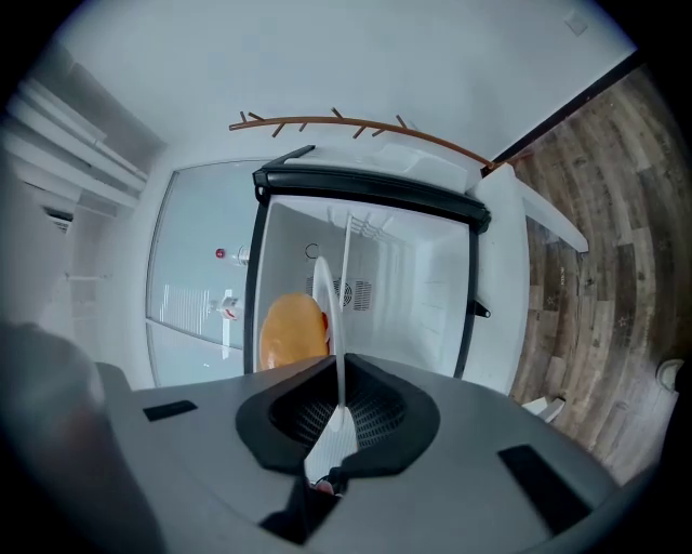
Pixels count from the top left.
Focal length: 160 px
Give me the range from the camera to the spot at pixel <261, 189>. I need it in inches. 10
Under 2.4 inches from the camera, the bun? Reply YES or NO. NO.
